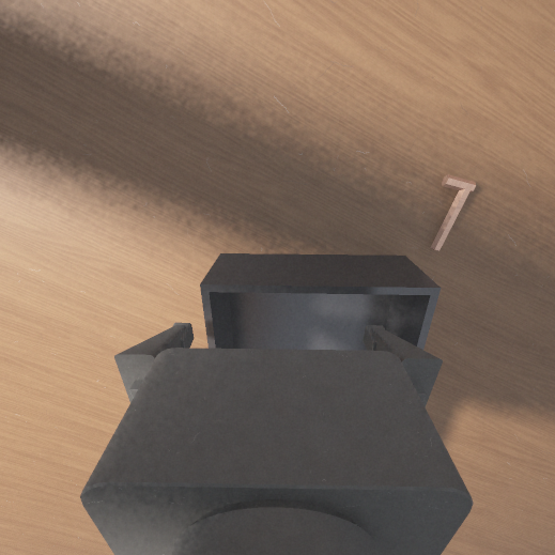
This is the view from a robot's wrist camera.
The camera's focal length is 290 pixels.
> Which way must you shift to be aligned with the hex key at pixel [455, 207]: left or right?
Right.
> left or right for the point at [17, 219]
Left.
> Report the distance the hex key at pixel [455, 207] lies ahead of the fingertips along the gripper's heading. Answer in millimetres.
59 millimetres.
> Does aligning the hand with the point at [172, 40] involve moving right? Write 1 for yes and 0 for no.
0
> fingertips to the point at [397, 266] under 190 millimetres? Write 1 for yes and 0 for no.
1
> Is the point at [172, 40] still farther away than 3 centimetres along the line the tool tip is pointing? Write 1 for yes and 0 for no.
1
